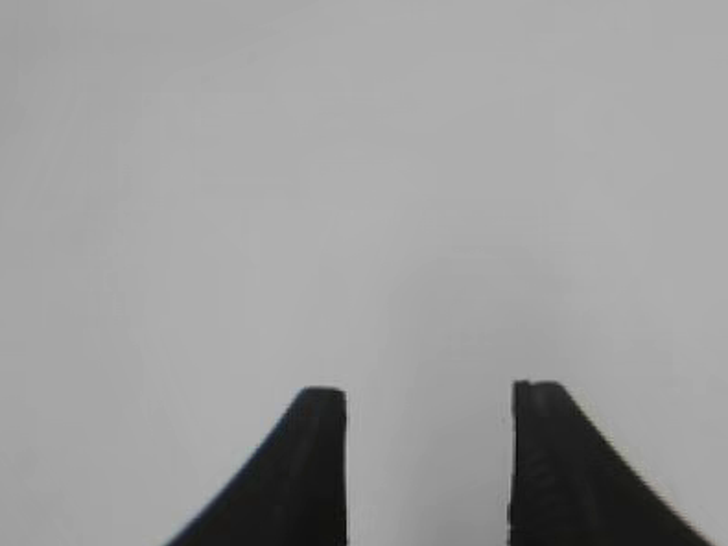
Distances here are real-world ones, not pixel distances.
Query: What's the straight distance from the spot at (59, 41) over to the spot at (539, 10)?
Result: around 27.2 cm
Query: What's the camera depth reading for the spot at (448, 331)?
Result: around 40.6 cm
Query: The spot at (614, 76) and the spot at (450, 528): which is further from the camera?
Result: the spot at (614, 76)
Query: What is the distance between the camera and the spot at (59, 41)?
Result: around 51.6 cm
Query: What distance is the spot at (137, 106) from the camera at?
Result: around 48.8 cm
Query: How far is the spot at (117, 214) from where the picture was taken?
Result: around 44.7 cm
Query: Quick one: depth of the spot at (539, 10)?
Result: around 53.1 cm
